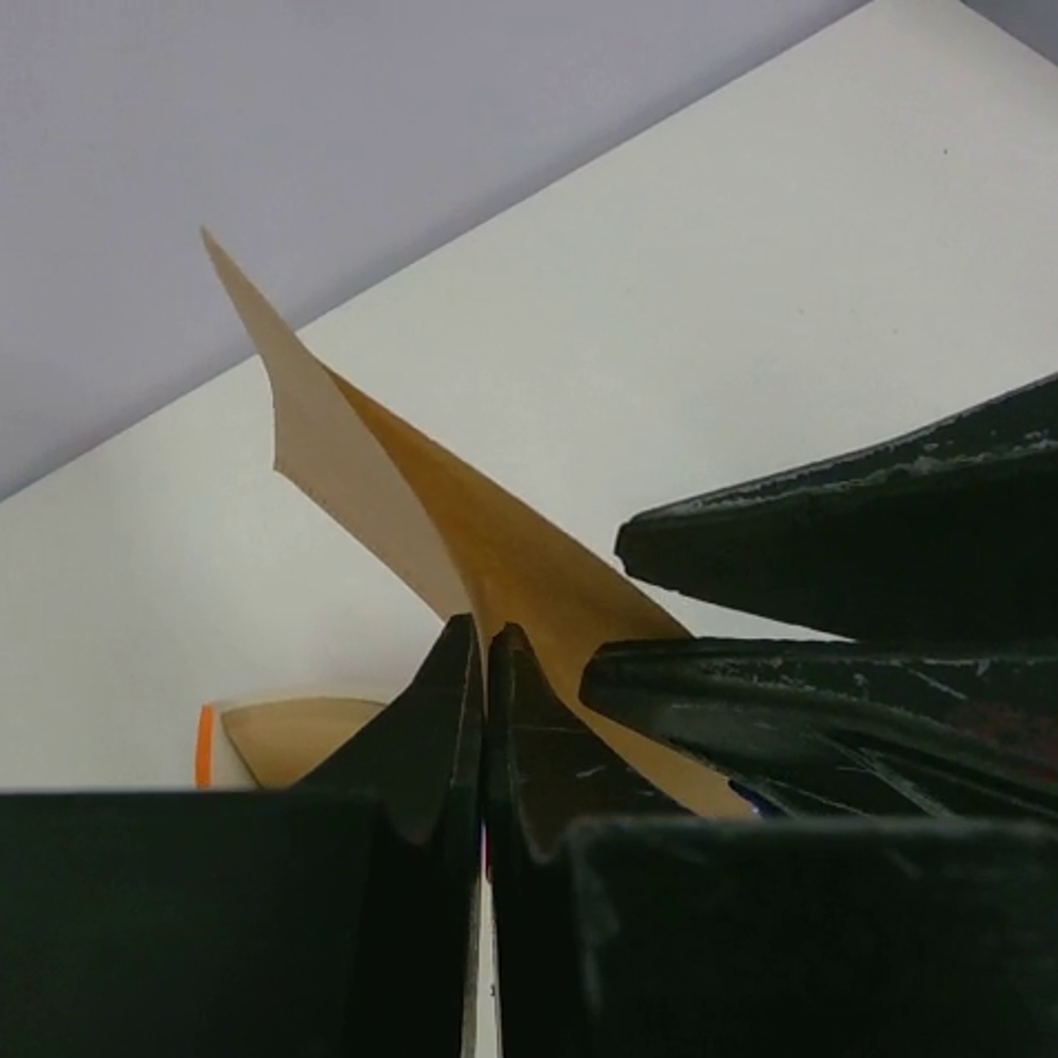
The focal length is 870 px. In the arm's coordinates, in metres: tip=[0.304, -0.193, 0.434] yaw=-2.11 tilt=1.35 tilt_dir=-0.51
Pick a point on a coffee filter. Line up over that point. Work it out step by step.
Coffee filter: pixel (424, 500)
Where the gripper would land: (594, 884)
Error right in the picture ≈ -0.006 m
Error up in the picture ≈ 0.016 m
Picture right, in the arm's axes = (cos(yaw), sin(yaw)) = (cos(-2.11), sin(-2.11)) = (-0.513, -0.858)
Picture up, in the arm's axes = (-sin(yaw), cos(yaw)) = (0.858, -0.513)
Move = error right × picture right + error up × picture up = -0.006 × (-0.513, -0.858) + 0.016 × (0.858, -0.513) = (0.017, -0.003) m
Target = tip + move = (0.304, -0.193) + (0.017, -0.003) = (0.321, -0.196) m
Length of the move = √(0.017² + (-0.003)²) = 0.017 m
Lined up to begin with (within 0.02 m)? 0.017 < 0.02, so yes
